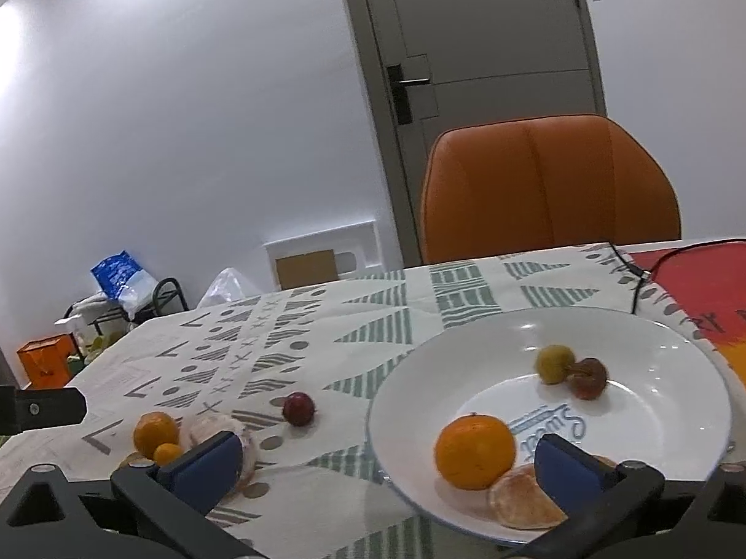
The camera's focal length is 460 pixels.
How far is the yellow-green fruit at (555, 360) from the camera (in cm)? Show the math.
True size ~ 2.6 cm
Edge pixels: (555, 344), (555, 384)
Apparent size = 384 - 344 = 40 px
Distance = focal length * true size / apparent size = 460 * 2.6 / 40 = 29.9 cm
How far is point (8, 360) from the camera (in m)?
2.12
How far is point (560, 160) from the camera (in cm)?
76.7
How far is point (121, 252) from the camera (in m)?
1.91
